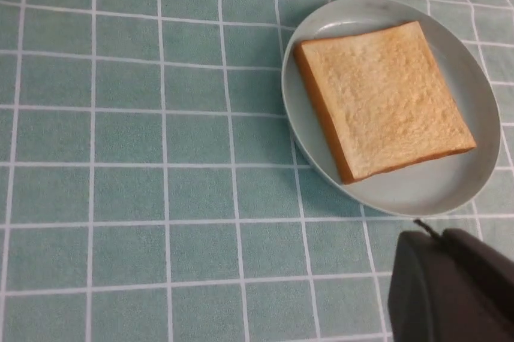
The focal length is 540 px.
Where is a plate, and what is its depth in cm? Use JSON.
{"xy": [424, 190], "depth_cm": 41.7}
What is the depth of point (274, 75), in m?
0.416
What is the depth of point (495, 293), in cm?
9.1
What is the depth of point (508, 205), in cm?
44.9
